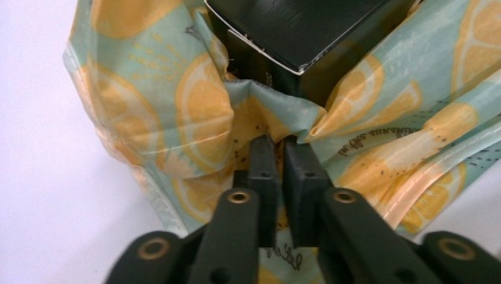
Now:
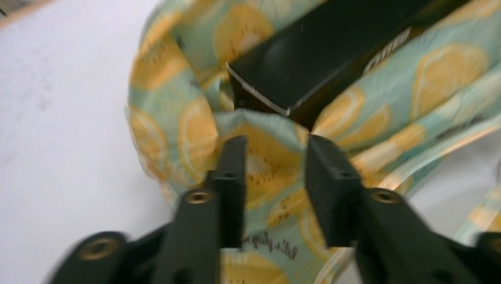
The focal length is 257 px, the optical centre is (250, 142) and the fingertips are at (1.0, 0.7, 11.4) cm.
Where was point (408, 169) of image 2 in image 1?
[455, 156]
